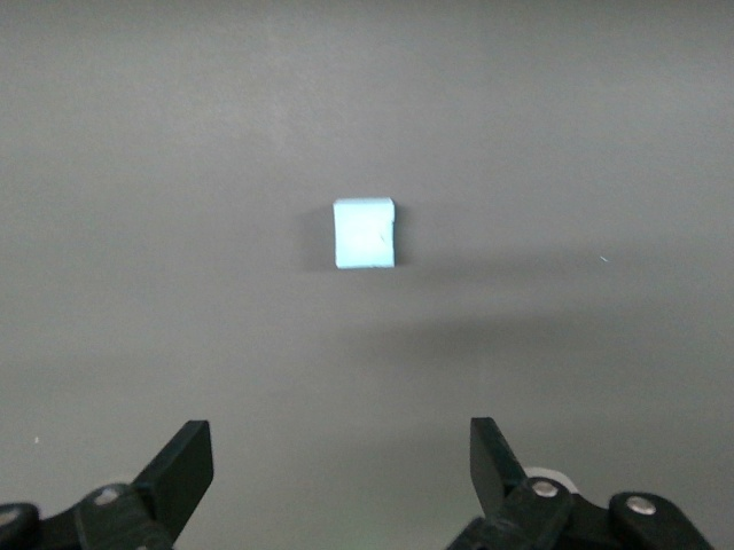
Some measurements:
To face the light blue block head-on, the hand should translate 0 centimetres to the right and 10 centimetres up.
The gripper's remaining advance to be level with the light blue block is 28 centimetres.
